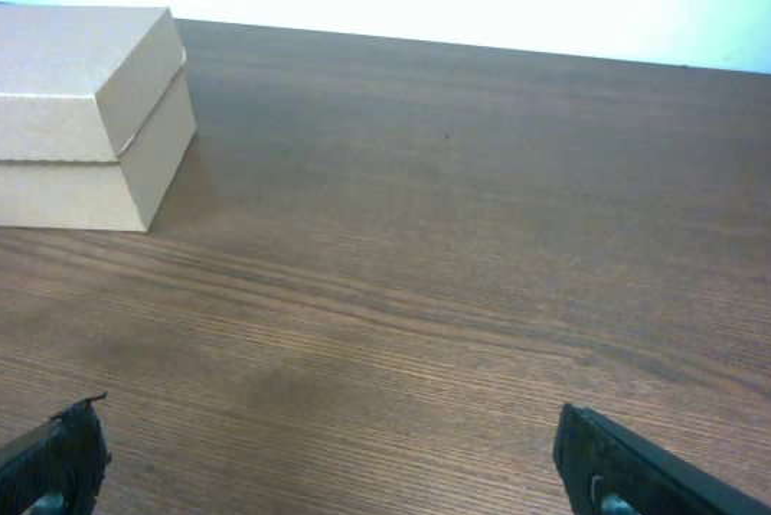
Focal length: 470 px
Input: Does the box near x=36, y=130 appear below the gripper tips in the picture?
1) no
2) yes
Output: 1
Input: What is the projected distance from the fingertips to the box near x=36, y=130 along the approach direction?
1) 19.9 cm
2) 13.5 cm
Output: 1
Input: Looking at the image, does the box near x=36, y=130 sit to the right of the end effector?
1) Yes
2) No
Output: 2
